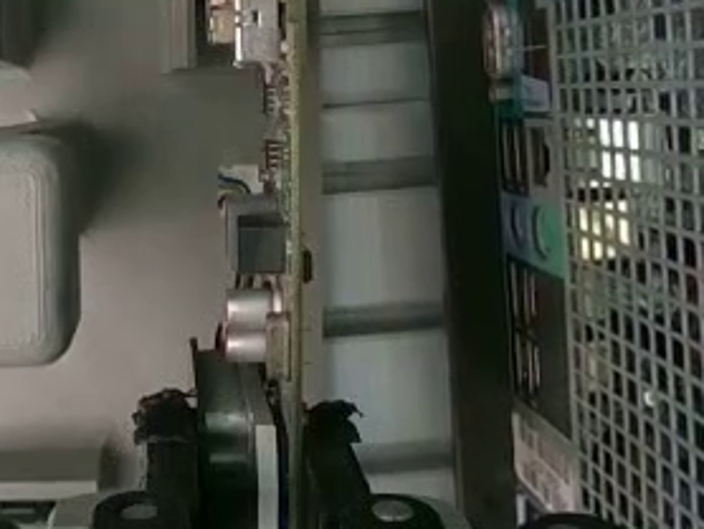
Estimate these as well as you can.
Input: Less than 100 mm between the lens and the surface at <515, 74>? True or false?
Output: false
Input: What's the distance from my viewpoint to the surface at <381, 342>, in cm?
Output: Roughly 28.3 cm from the viewpoint.
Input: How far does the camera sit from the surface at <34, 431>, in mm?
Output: Depth: 266 mm.
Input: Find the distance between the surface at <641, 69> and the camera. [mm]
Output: The surface at <641, 69> sits about 181 mm away.
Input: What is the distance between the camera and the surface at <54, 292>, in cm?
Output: Looks like 12.2 cm.
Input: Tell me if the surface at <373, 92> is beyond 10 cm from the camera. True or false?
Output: true
